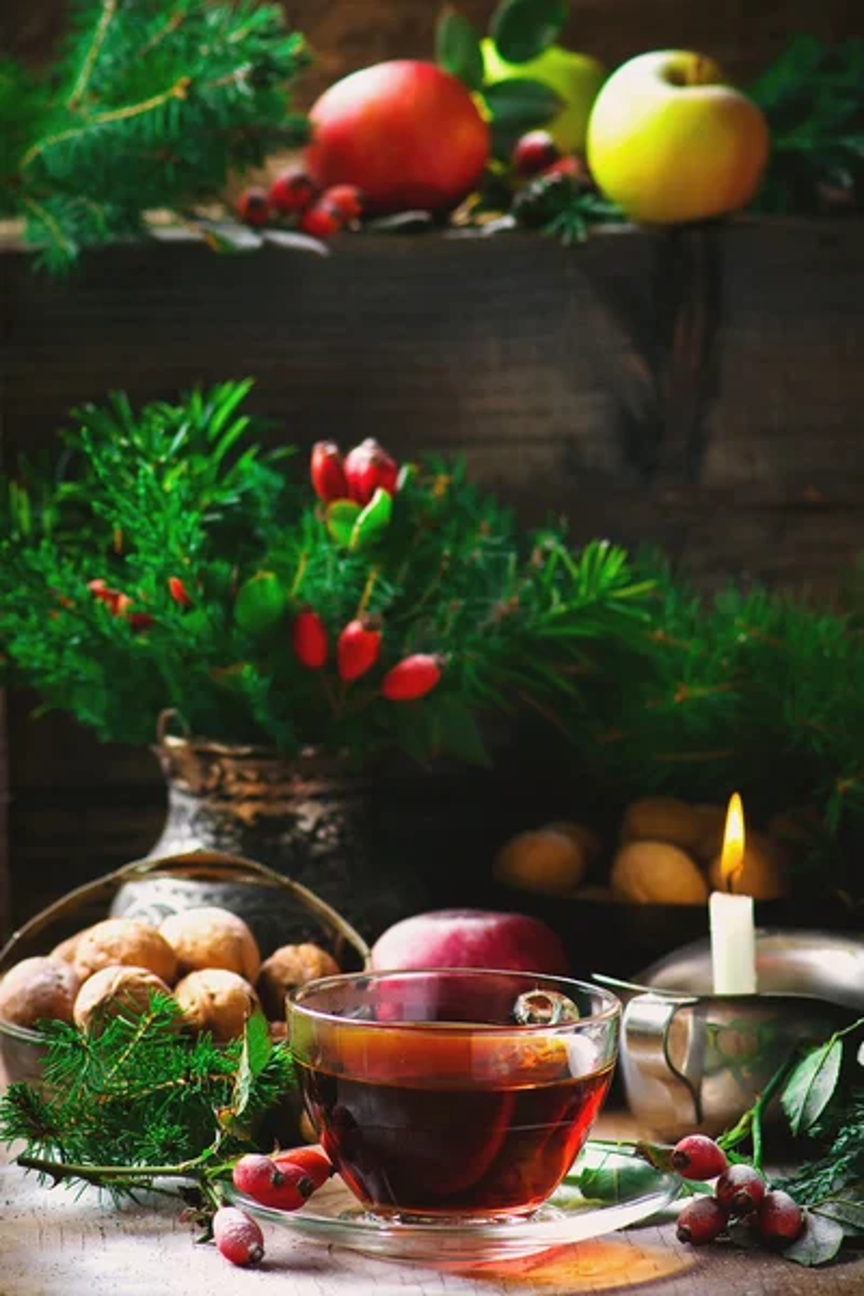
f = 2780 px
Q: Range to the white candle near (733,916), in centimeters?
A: 93.6 centimeters or so.
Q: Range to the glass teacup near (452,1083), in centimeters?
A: 83.1 centimeters or so.
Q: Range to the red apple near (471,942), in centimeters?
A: 102.5 centimeters or so.
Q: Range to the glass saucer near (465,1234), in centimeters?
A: 82.0 centimeters or so.
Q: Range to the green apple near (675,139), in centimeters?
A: 116.1 centimeters or so.
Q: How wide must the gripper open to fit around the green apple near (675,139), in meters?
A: About 0.075 meters, judging by the image.
